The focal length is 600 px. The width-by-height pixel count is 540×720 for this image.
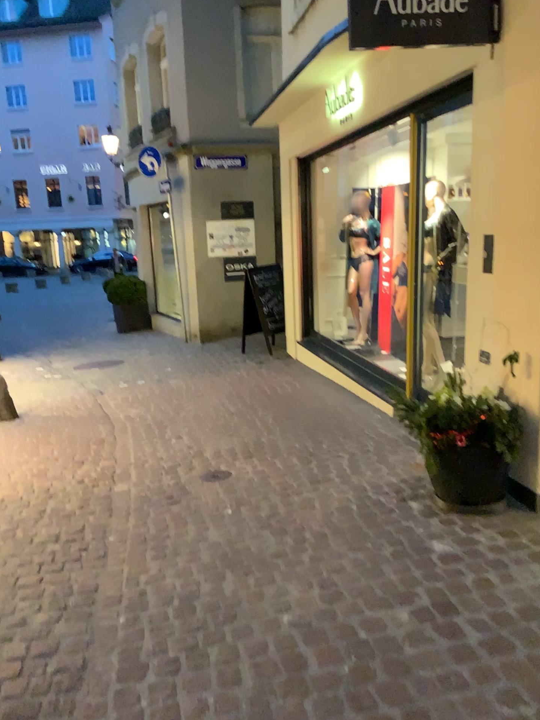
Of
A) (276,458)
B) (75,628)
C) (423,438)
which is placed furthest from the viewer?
(276,458)

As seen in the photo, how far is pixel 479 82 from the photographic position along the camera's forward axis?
3.13 m

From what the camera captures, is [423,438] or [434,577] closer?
[434,577]

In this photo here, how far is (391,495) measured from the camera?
328cm

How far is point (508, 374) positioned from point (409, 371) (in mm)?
1504

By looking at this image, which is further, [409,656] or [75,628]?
[75,628]

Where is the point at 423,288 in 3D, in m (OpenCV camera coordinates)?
(1.12, -0.52, 4.37)

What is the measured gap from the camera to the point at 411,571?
248 cm

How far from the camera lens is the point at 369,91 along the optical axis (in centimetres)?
447

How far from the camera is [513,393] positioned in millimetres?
3108

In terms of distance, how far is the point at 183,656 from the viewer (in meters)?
2.05

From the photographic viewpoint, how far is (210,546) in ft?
9.34

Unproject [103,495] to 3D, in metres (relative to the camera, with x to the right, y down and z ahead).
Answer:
(-0.98, 0.80, 3.56)

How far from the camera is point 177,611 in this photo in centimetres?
233

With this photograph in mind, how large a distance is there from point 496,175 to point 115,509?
268cm

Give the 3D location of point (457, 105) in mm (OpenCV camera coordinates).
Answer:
(1122, -1526, 3573)

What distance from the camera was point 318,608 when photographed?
2271 mm

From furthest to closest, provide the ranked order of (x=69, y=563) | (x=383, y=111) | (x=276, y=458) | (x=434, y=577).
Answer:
(x=383, y=111) → (x=276, y=458) → (x=69, y=563) → (x=434, y=577)

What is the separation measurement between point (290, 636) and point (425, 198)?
3.18m

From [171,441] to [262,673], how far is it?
276 cm

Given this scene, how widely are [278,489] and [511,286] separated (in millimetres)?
1681

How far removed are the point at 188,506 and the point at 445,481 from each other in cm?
139

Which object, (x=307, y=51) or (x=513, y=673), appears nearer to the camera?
(x=513, y=673)
